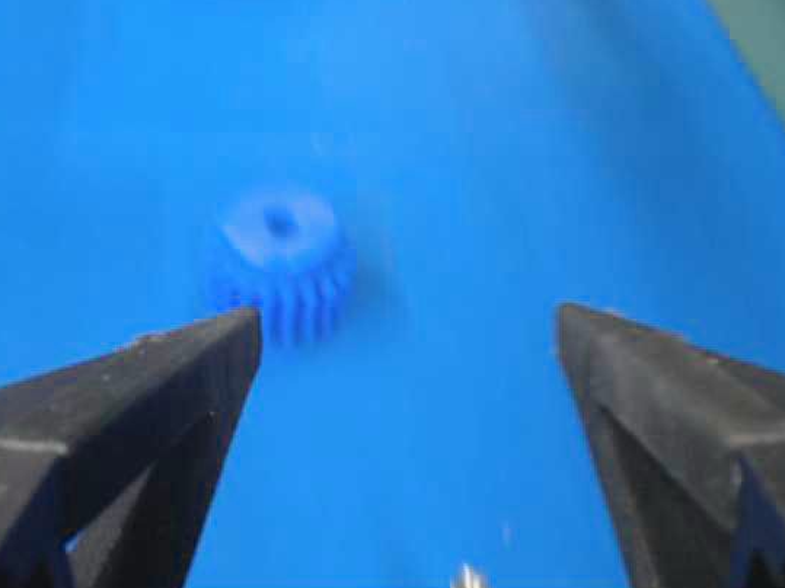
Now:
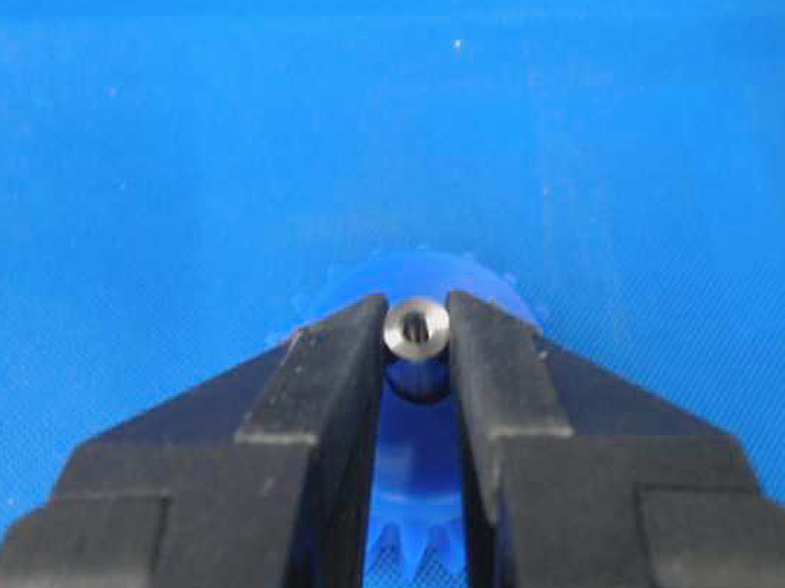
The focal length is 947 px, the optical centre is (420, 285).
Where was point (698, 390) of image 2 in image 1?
[458, 285]
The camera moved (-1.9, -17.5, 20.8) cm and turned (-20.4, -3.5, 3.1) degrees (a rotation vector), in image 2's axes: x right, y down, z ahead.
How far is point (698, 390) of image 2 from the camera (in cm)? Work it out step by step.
In image 1: (458, 285)
Lens distortion: small
With the camera's turn undone = (458, 285) rotated by (20.4, 3.5, -3.1) degrees = (512, -72)
Disparity in y = -72 - 390 = -462 px
Pixels from centre = -72 - 285 = -357 px
Depth = (focal length * move down - pixels from centre * move ahead) / disparity = (947 * (-17.5) - (-357) * 20.8) / (-462) = (-16572.5 - (-7425.6)) / (-462) = -9146.9 / (-462) = 19.8 cm
